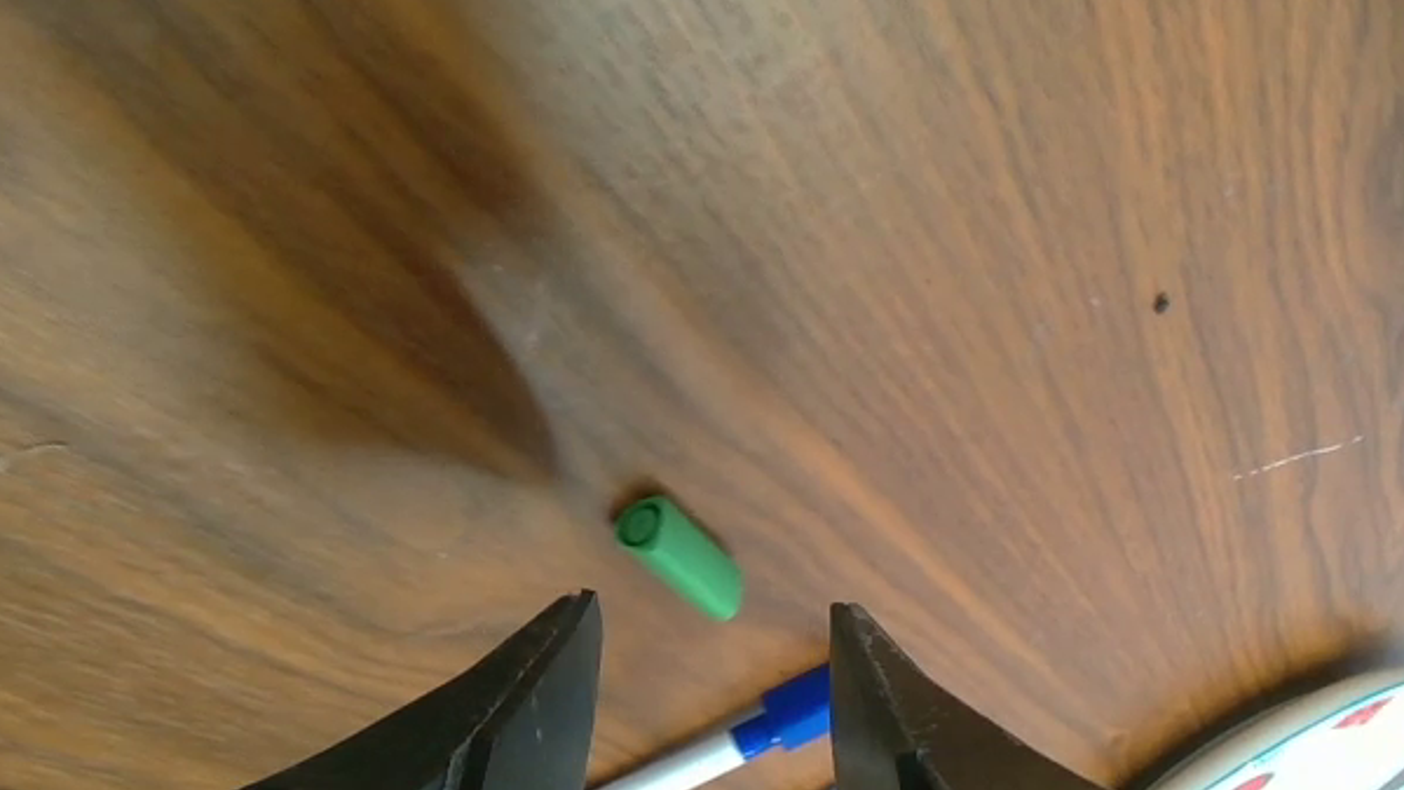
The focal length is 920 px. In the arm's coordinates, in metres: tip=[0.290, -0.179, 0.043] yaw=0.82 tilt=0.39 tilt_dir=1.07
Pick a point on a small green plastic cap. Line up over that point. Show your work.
Small green plastic cap: pixel (655, 530)
Where the gripper would land: (662, 518)
Error right in the image ≈ -0.001 m
Error up in the image ≈ -0.001 m
Image right, in the arm's axes = (cos(yaw), sin(yaw)) = (cos(0.82), sin(0.82)) = (0.682, 0.731)
Image up, in the arm's axes = (-sin(yaw), cos(yaw)) = (-0.731, 0.682)
Move = error right * image right + error up * image up = -0.001 * (0.682, 0.731) + (-0.001) * (-0.731, 0.682) = (0.000, -0.001) m
Target = tip + move = (0.290, -0.179) + (0.000, -0.001) = (0.290, -0.180) m
Length of the move = sqrt(0.000^2 + (-0.001)^2) = 0.001 m
Already lined up (within 0.02 m)? 0.001 < 0.02, so yes
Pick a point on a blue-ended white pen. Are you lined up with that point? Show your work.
Blue-ended white pen: pixel (788, 718)
Where the gripper would land: (662, 518)
Error right in the image ≈ 0.027 m
Error up in the image ≈ -0.079 m
Image right, in the arm's axes = (cos(yaw), sin(yaw)) = (cos(0.82), sin(0.82)) = (0.682, 0.731)
Image up, in the arm's axes = (-sin(yaw), cos(yaw)) = (-0.731, 0.682)
Move = error right * image right + error up * image up = 0.027 * (0.682, 0.731) + (-0.079) * (-0.731, 0.682) = (0.076, -0.034) m
Target = tip + move = (0.290, -0.179) + (0.076, -0.034) = (0.366, -0.213) m
Length of the move = sqrt(0.076^2 + (-0.034)^2) = 0.083 m
Lined up (within 0.02 m)? 0.083 >= 0.02, so no
